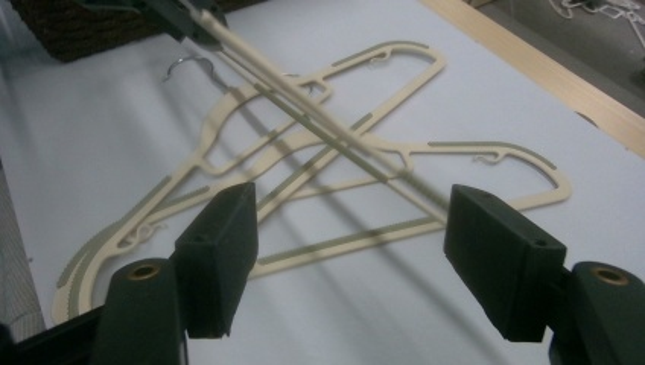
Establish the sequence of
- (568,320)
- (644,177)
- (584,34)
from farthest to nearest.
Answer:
(584,34) → (644,177) → (568,320)

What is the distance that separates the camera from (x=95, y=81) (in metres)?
0.334

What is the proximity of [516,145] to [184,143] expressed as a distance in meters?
0.315

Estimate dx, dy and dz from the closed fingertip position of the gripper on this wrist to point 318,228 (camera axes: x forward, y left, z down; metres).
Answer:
(0.151, 0.011, 0.030)

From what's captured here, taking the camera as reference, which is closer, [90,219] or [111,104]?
[90,219]

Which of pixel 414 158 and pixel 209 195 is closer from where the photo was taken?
pixel 209 195

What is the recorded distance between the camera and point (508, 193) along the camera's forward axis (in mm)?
294

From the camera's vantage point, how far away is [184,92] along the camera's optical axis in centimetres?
33.4

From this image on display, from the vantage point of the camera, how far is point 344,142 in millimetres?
311

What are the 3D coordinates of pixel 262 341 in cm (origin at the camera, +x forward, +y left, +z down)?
(21.8, 3.9, 10.5)

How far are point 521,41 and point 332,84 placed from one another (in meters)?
0.306

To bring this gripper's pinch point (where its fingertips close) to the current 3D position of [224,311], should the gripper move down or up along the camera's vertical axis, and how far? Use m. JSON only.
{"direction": "down", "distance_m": 0.021}

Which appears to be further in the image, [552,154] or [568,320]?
[552,154]

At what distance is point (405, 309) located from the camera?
0.235 meters

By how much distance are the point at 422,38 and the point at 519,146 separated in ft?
0.606

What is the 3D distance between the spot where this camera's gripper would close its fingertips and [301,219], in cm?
15.8

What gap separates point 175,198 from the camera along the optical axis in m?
0.269

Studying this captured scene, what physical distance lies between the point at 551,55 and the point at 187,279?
1970 millimetres

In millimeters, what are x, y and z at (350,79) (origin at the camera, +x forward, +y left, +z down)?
(361, -31, -112)

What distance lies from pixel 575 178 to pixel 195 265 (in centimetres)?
35.8

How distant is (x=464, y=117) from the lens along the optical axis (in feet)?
1.119

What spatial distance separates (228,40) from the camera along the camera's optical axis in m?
0.174

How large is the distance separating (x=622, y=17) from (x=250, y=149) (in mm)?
2413

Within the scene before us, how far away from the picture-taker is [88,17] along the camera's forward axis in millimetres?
329

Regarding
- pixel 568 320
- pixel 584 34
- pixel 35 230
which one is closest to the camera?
pixel 568 320

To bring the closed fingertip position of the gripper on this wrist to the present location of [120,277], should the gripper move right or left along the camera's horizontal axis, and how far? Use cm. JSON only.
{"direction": "left", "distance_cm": 4.8}

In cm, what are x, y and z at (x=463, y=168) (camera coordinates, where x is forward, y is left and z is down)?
(30.6, -13.1, -1.3)
